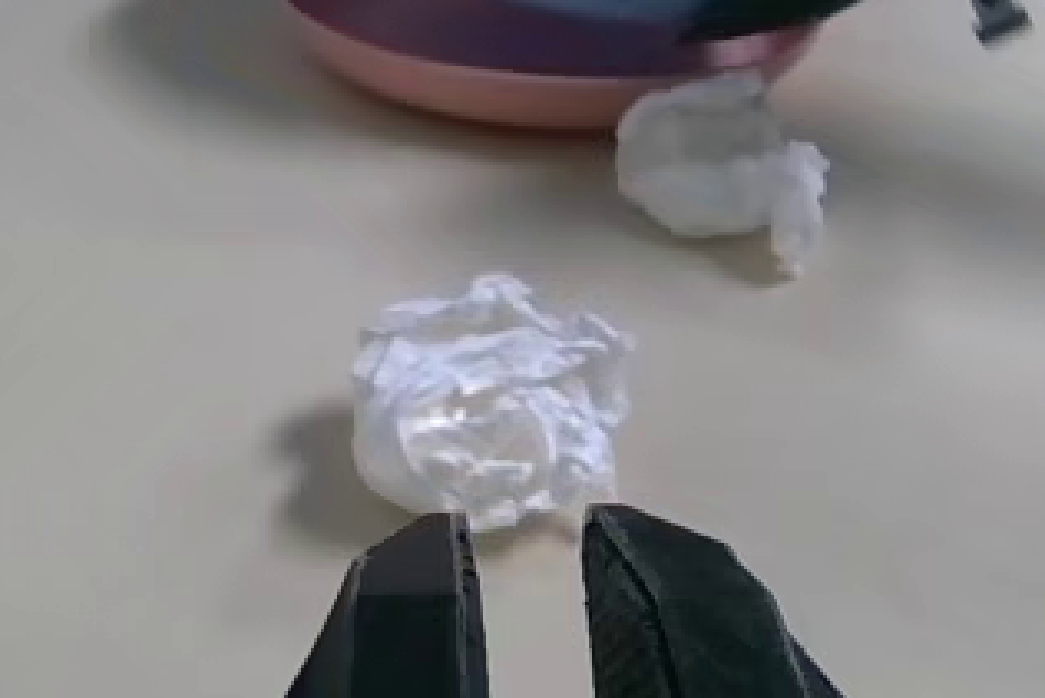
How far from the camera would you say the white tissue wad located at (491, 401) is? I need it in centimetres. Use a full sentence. From the viewpoint of this photo, the white tissue wad located at (491, 401) is 25.3 cm away.
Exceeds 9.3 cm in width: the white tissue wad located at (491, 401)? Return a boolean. false
